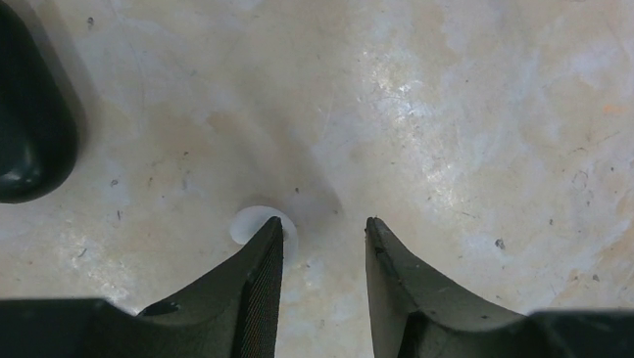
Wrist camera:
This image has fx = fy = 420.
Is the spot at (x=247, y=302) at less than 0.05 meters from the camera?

no

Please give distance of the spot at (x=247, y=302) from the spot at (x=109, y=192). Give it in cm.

approx. 9.7 centimeters

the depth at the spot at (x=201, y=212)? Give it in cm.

approx. 16.1 centimeters

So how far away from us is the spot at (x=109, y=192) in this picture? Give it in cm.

approx. 15.4 centimeters

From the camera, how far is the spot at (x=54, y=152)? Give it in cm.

approx. 13.2 centimeters

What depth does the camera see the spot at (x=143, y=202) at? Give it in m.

approx. 0.156 meters

